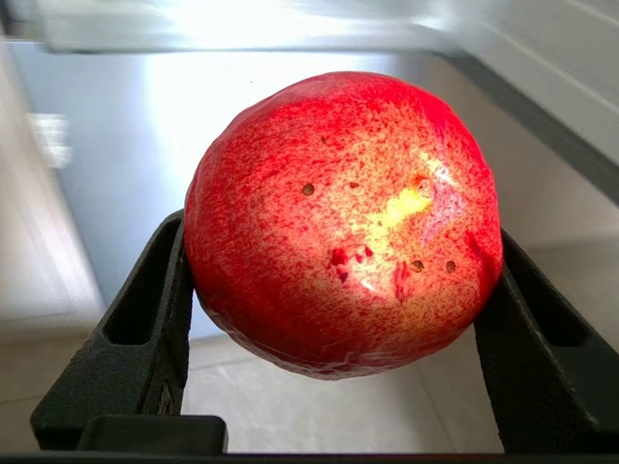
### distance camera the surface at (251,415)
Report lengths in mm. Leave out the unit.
1011

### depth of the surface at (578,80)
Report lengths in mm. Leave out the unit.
390

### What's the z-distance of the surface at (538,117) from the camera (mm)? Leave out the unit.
437

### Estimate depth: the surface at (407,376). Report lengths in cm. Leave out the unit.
114

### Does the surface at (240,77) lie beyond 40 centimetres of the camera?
Yes.

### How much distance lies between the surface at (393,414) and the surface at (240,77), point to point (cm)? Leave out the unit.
88

